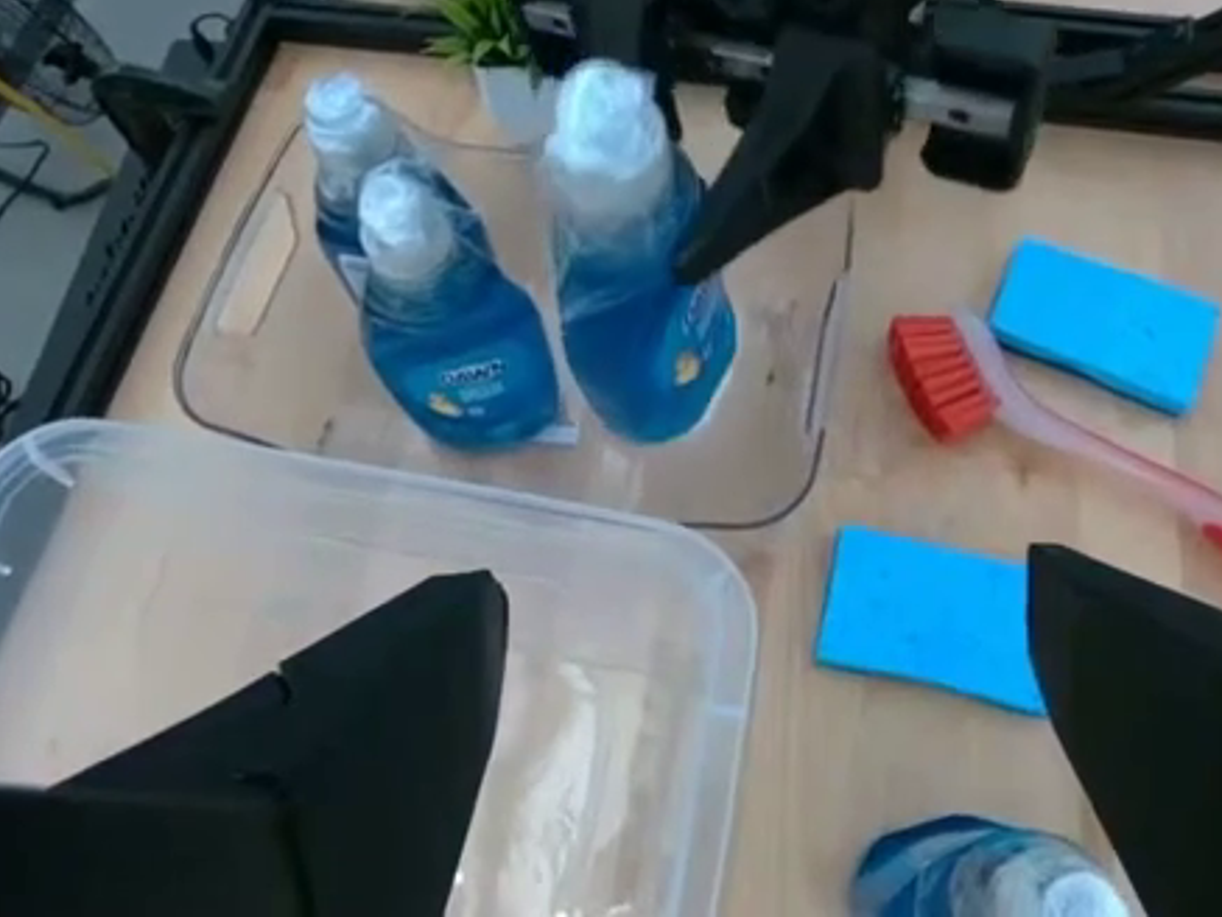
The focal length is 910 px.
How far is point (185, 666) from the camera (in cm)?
41.0
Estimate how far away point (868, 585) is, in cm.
40.2
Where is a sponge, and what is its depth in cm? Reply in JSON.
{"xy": [1091, 317], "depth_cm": 45.4}
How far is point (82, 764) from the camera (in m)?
0.39
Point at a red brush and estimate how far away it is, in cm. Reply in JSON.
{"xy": [949, 359], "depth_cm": 43.3}
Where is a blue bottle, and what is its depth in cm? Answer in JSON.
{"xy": [960, 865], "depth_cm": 26.0}
